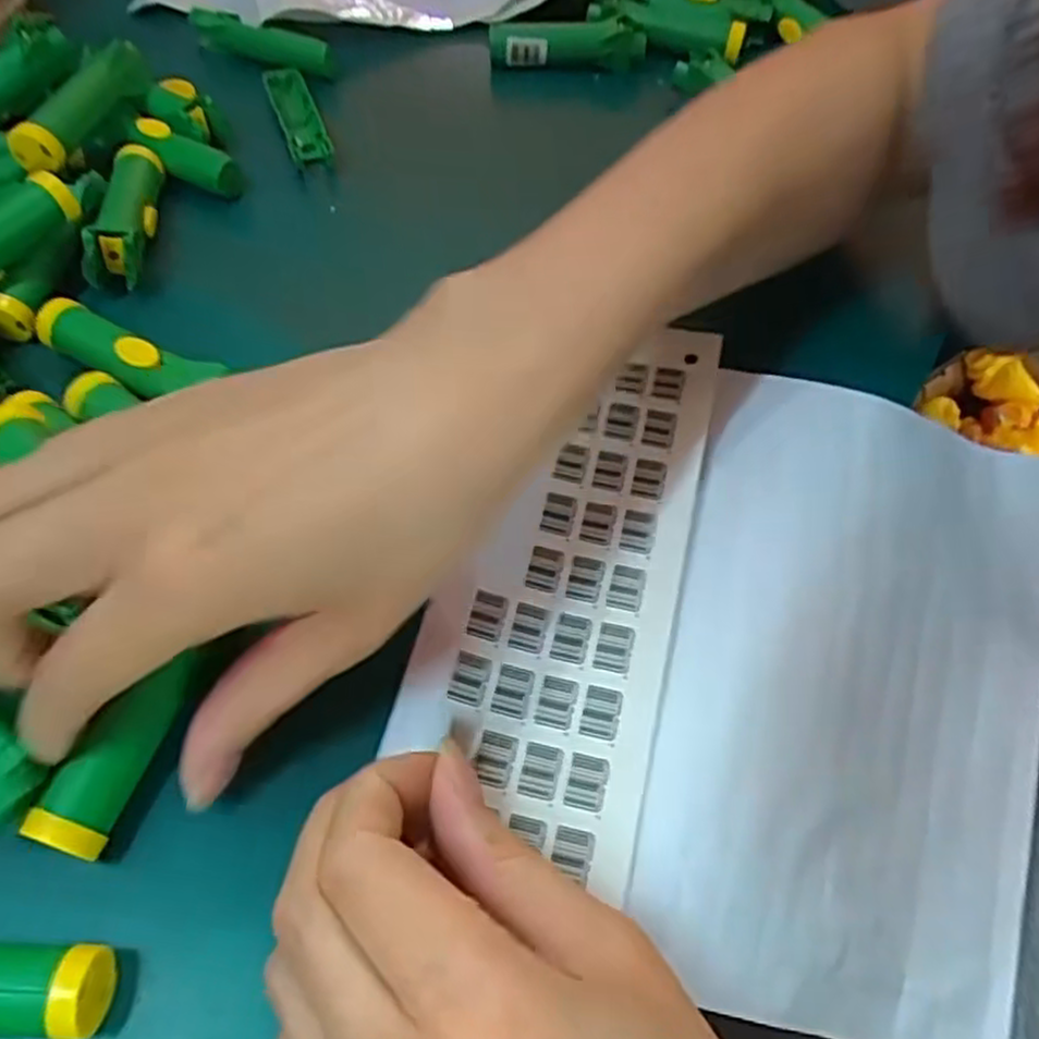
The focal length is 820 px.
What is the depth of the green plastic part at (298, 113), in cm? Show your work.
Edge pixels: (279, 68), (317, 164)
Actual span ≈ 4.9 cm
Apparent span = √((317 − 279)² + (164 − 68)²) = 103 px
Distance from the camera = focal length × actual span / apparent span = 820 × 4.9 / 103 = 39.0 cm
